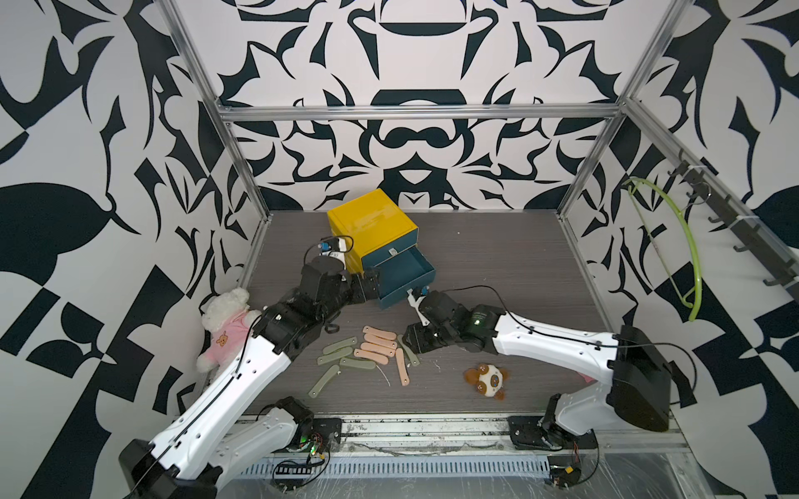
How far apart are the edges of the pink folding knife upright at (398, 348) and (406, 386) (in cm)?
9.8
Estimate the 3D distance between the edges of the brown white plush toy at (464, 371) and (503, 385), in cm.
10.2
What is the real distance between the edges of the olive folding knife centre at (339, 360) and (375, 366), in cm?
10.0
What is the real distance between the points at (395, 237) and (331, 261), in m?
0.32
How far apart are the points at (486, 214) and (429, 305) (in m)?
0.72
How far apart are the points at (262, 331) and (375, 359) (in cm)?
44.9
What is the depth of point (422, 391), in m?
0.82
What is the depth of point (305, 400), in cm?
81.4
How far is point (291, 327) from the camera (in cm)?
48.4
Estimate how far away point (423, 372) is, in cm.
85.4
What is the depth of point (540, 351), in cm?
50.5
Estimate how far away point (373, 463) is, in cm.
72.3
